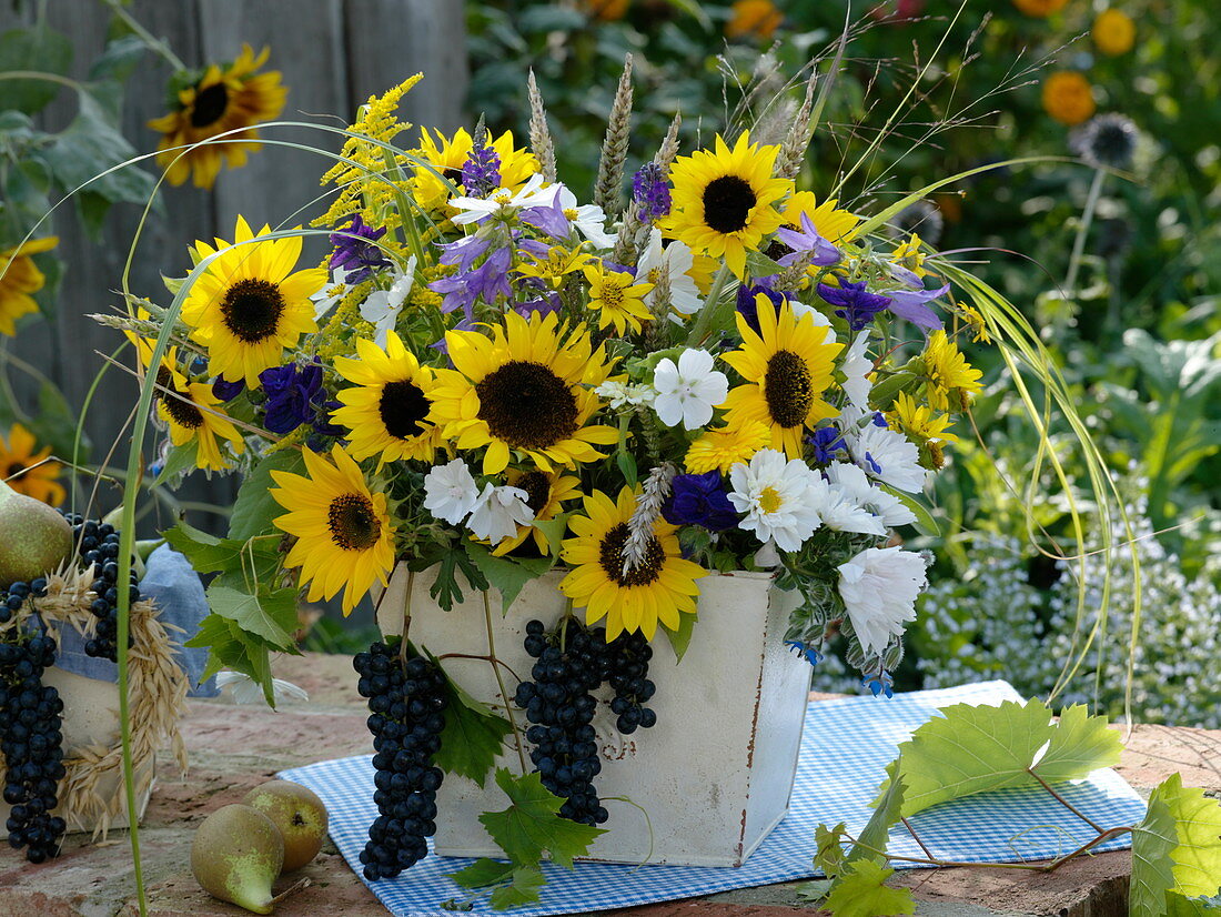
How far is the white wooden planter box from where the picture was taken? Report lengths in mm.
1152
What is the depth value of the bunch of dark grapes at column 402, row 756? Report lengths in mm.
1130
What's the distance to the sunflower bouquet from the camera position? Report lengths in mm.
1071
Please tell me the depth of the pear at column 292, row 818 as seen from the camera. Report lengths in mm.
1187
Is the green grape leaf on cloth at column 1000, row 751 out past 2000 mm from the camera? (yes/no)
No
dist the point at column 717, row 727 to the sunflower bouquet at column 558, row 413? Report lengths in mm.
212
Tell me the distance from the viewpoint to the point at column 528, row 443. Report lengths in mm.
1066
How much distance separates the camera from the point at column 717, row 727? Report lengths in mm.
1141
